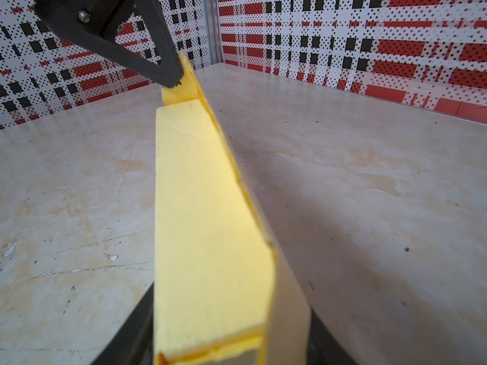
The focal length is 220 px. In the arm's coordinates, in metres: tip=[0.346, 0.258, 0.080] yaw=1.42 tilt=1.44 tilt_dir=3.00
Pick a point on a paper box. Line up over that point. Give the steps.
Paper box: at (199, 212)
Where the gripper would land: (216, 291)
Gap right in the image ≈ -0.003 m
Gap up in the image ≈ 0.014 m
Image right, in the arm's axes = (cos(yaw), sin(yaw)) = (cos(1.42), sin(1.42)) = (0.150, 0.989)
Image up, in the arm's axes = (-sin(yaw), cos(yaw)) = (-0.989, 0.150)
Move = gap right * image right + gap up * image up = -0.003 * (0.150, 0.989) + 0.014 * (-0.989, 0.150) = (-0.014, -0.001) m
Target = tip + move = (0.346, 0.258) + (-0.014, -0.001) = (0.332, 0.257) m
Length of the move = sqrt((-0.014)^2 + (-0.001)^2) = 0.014 m
Lined up before the move (within 0.02 m)? 0.014 < 0.02, so yes
